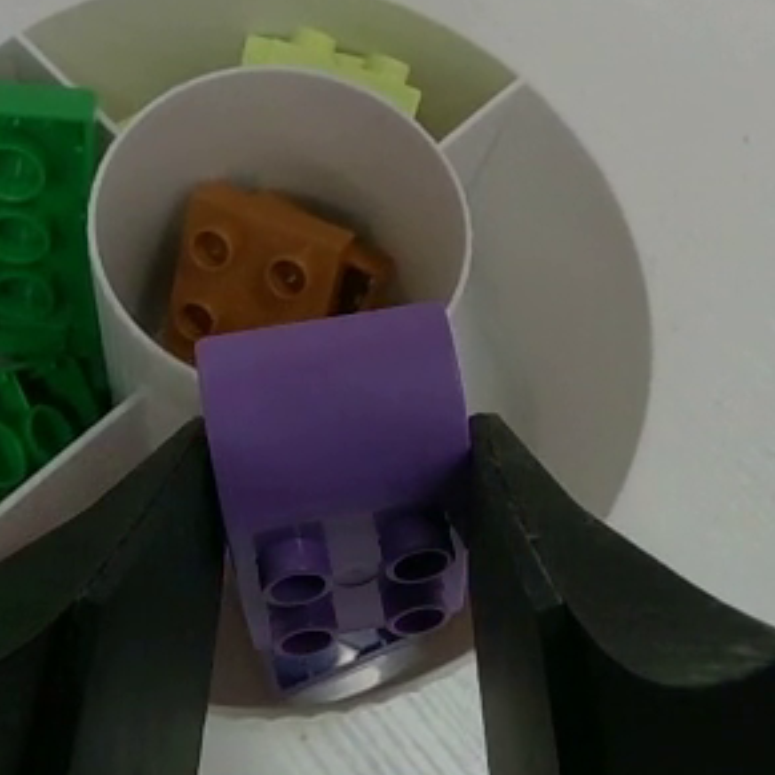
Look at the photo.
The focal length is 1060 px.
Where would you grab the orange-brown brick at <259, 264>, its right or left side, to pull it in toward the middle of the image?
right
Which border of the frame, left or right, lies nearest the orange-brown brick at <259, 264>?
left
